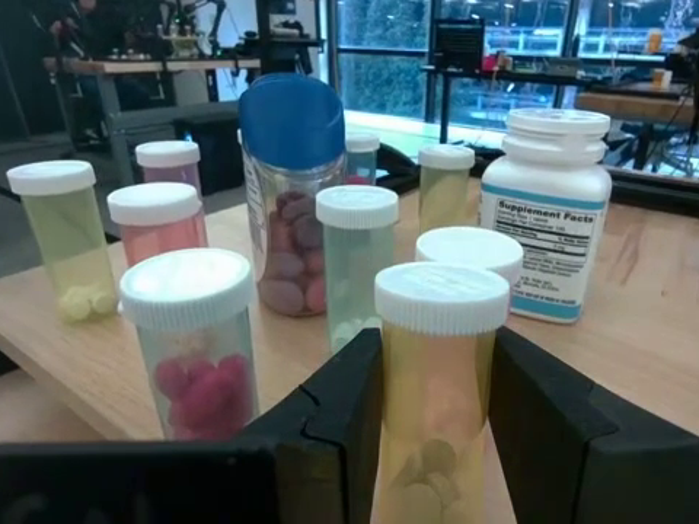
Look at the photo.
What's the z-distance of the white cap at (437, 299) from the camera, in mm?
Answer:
Somewhere near 84 mm.
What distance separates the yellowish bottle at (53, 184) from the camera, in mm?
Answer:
The yellowish bottle at (53, 184) sits about 169 mm away.
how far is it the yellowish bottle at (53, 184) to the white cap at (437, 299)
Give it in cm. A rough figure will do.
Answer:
Around 16 cm, point to point.
